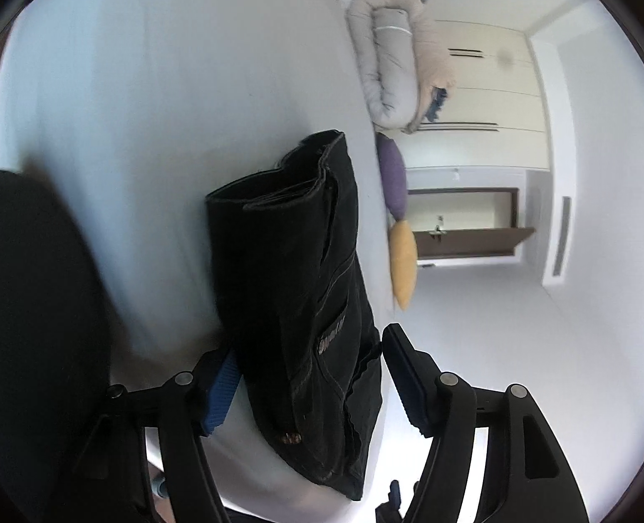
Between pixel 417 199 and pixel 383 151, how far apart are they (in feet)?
8.019

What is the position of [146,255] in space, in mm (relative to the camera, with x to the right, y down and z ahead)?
(-68, -3, 83)

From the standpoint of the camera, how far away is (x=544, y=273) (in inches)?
96.78

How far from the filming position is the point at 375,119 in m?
0.878

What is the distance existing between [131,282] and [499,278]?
377.8 cm

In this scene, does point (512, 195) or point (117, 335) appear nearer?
point (117, 335)

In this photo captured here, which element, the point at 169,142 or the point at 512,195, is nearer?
the point at 169,142

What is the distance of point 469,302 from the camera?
2.629 metres

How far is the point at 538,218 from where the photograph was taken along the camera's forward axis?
8.204 ft

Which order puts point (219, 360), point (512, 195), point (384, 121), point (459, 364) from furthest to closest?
point (512, 195) > point (459, 364) > point (384, 121) > point (219, 360)

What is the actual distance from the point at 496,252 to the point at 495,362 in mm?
1890

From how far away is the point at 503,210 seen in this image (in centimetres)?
301.9

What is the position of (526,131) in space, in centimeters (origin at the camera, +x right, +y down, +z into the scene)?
(229.7, -147.1, 193.9)

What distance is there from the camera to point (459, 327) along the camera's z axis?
7.512 ft

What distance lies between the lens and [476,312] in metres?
2.421

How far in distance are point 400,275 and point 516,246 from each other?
2860 mm

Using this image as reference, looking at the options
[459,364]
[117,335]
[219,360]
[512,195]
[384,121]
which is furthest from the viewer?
[512,195]

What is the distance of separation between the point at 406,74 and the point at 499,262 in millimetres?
3486

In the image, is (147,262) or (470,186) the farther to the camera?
(470,186)

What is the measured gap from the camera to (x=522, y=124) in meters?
1.913

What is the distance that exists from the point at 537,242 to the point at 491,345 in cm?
187.0

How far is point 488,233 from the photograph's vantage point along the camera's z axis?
2550mm

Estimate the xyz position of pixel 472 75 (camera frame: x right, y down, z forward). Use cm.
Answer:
(158.0, -196.8, 183.1)
